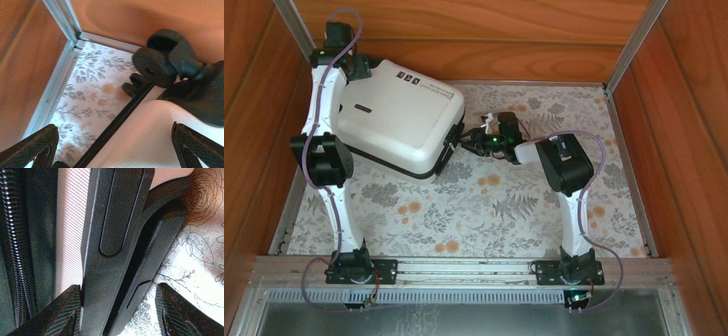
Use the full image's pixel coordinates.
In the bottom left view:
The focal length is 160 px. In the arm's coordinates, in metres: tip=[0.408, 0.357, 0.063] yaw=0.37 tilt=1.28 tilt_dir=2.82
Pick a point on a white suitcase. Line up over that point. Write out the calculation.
White suitcase: at (74, 188)
Spot straight below the gripper: (118, 291)
Gap right in the picture ≈ 0.022 m (measured parallel to the ground, though from here the point appears left of the landing spot)
Gap up in the picture ≈ 0.049 m
Picture right, in the arm's axes = (cos(yaw), sin(yaw)) = (cos(0.37), sin(0.37)) = (0.932, 0.362)
Picture up, in the arm's axes = (-sin(yaw), cos(yaw)) = (-0.362, 0.932)
Move = gap right × picture right + gap up × picture up = 0.022 × (0.932, 0.362) + 0.049 × (-0.362, 0.932) = (0.003, 0.054) m
Goal = tip + move = (0.408, 0.357) + (0.003, 0.054) = (0.411, 0.411) m
Distance to move = √(0.003² + 0.054²) = 0.054 m
Lined up to begin with (within 0.02 m)? 0.054 ≥ 0.02, so no
